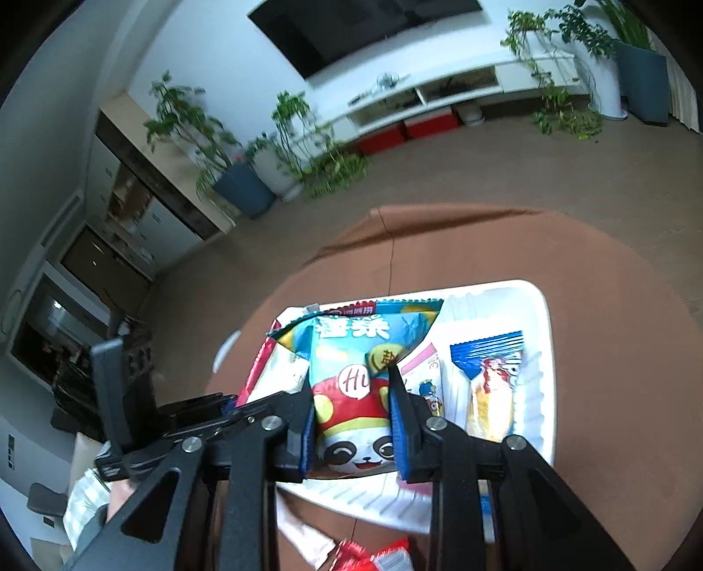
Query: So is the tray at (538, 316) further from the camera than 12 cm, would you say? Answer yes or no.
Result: Yes
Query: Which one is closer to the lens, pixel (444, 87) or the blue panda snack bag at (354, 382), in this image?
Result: It looks like the blue panda snack bag at (354, 382) is nearer.
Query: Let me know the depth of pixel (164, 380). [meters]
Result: Depth: 1.773 m.
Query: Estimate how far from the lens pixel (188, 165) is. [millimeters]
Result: About 2184 mm.
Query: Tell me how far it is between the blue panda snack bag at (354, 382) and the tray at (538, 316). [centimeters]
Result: Around 16.0 cm, point to point.
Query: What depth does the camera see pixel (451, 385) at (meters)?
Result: Close to 0.193 m.
